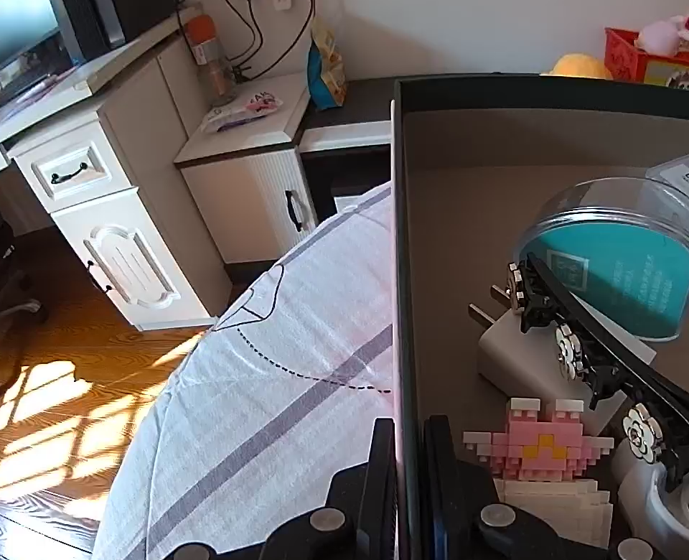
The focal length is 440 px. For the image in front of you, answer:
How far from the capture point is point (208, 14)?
999mm

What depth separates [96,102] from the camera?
0.709 meters

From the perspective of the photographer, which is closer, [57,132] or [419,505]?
[419,505]

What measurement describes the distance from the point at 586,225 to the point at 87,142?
0.893 metres

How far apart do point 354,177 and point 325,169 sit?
2.73 inches

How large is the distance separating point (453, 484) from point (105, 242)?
107.0 centimetres

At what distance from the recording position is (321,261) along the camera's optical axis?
0.206 metres

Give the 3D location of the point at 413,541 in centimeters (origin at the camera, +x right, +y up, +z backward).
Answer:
(1.2, -5.0, -7.3)

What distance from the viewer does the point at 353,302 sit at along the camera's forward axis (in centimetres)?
18.6

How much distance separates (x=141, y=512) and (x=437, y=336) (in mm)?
133

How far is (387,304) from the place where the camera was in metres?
0.182

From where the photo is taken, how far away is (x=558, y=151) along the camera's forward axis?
0.216m

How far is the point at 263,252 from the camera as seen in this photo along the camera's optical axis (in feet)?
3.852

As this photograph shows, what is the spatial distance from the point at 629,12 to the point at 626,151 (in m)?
1.139

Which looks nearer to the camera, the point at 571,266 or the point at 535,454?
the point at 535,454

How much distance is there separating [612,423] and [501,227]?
0.115 meters

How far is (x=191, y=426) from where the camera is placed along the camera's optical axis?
159 millimetres

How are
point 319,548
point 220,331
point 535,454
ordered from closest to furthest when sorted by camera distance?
point 319,548 → point 535,454 → point 220,331

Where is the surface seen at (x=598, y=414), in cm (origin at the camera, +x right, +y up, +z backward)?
(6.7, -3.5, -9.9)

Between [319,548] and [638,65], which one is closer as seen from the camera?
[319,548]

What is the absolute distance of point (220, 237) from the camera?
1146 mm

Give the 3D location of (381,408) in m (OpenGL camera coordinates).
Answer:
(0.012, -0.045, -0.150)

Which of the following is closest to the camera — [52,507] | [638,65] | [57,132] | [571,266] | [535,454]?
[535,454]
